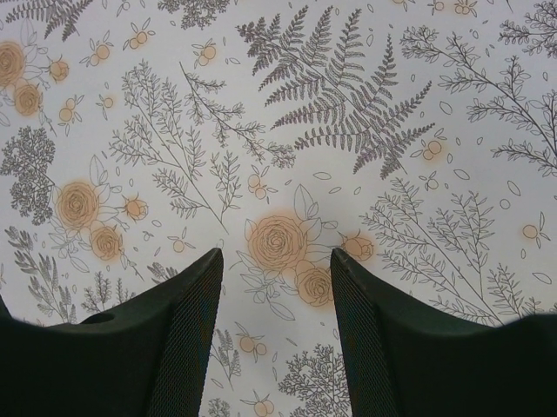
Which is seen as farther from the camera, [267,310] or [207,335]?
[267,310]

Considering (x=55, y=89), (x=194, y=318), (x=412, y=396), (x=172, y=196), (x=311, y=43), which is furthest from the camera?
(x=55, y=89)

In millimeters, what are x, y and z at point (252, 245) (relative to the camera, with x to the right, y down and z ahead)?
(-19, 24, 249)

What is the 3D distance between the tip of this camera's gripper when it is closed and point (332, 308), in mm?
106

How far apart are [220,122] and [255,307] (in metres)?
0.139

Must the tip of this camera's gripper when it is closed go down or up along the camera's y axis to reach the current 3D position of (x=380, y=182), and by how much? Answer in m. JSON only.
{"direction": "up", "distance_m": 0.039}

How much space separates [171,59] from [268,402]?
0.269m

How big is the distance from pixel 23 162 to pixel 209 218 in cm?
17.9

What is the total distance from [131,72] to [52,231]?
14.8 centimetres

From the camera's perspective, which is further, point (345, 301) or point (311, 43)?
point (311, 43)

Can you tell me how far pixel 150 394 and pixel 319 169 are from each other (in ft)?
0.628

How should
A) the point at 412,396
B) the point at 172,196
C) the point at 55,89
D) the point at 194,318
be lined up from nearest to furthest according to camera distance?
1. the point at 412,396
2. the point at 194,318
3. the point at 172,196
4. the point at 55,89

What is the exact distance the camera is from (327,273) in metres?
0.237

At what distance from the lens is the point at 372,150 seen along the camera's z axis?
232 mm

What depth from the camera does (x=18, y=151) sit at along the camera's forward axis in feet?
0.964

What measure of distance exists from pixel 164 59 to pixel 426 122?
0.658ft

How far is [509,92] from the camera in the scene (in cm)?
21.5

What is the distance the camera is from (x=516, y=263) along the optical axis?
0.698ft

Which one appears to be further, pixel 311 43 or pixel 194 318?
pixel 311 43

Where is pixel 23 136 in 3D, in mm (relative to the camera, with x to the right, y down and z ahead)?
(-222, -66, 293)

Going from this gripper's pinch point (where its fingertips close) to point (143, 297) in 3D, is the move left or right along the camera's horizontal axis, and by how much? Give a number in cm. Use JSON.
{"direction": "left", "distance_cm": 3.5}

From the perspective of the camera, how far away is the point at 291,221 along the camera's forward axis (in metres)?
0.243

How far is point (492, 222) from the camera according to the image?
0.216 metres

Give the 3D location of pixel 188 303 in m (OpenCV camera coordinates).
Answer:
(-0.025, 0.025, 0.093)

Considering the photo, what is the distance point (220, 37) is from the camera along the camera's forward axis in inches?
10.10

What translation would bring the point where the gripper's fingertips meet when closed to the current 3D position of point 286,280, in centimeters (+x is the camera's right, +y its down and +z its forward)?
(0.7, 2.9, 9.4)

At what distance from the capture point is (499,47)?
217 millimetres
